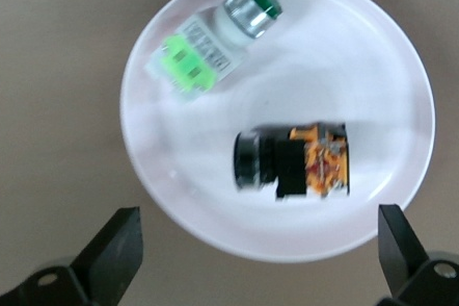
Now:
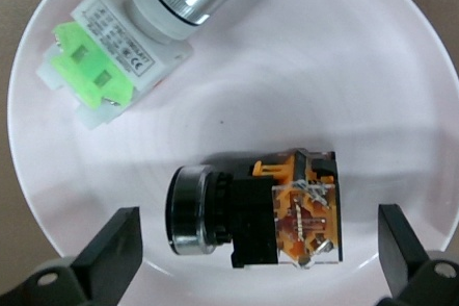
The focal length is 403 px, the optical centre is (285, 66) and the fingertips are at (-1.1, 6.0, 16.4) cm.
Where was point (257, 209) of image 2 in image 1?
[294, 158]
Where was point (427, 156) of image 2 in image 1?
[406, 127]
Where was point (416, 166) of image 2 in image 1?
[399, 132]
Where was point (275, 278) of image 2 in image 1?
[304, 206]
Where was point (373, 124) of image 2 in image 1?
[371, 105]
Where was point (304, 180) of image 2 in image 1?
[325, 140]
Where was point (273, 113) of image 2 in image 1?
[303, 96]
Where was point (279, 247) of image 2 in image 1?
[308, 184]
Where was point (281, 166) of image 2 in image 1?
[309, 131]
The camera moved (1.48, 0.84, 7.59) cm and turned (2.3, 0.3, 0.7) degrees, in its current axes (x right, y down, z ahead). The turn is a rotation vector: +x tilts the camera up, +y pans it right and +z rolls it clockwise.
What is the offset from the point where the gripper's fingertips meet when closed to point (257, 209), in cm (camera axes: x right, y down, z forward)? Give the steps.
Match in image 1: (294, 158)
Lens distortion: small
Corrected for the turn = (294, 158) rotated by (-2.3, -0.3, -0.7) degrees = (293, 175)
Shift in x = 293 - 257 = 36 px
Pixels from centre = 293 - 285 = 8 px
Depth = (focal length * move right - pixels from centre * move ahead) / shift = (403 * 1.48 - 8 * 7.59) / 36 = (596.44 - 60.72) / 36 = 535.72 / 36 = 14.9 cm
Right of the camera = (x - centre x) * depth / focal length = (257 - 285) * 14.9 / 403 = -1.0 cm
Down from the camera = (y - centre y) * depth / focal length = (209 - 66) * 14.9 / 403 = 5.3 cm
Offset = (right, down, depth) - fingertips = (-1.0, 5.3, 14.9) - (-1.1, 6.0, 16.4) = (0.1, -0.7, -1.5) cm
Between the fingers? yes
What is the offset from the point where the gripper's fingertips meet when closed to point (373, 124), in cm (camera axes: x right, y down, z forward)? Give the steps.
Match in image 1: (371, 105)
Lens distortion: small
Corrected for the turn = (371, 105) rotated by (-2.3, -0.3, -0.7) degrees = (370, 120)
Shift in y = 120 - 124 = -4 px, too small to triangulate
Depth: about 16.3 cm
Right of the camera = (x - centre x) * depth / focal length = (373 - 285) * 16.3 / 403 = 3.6 cm
Down from the camera = (y - centre y) * depth / focal length = (124 - 66) * 16.3 / 403 = 2.3 cm
Offset = (right, down, depth) - fingertips = (3.6, 2.3, 16.3) - (-1.1, 6.0, 16.4) = (4.7, -3.7, -0.1) cm
Between the fingers? no
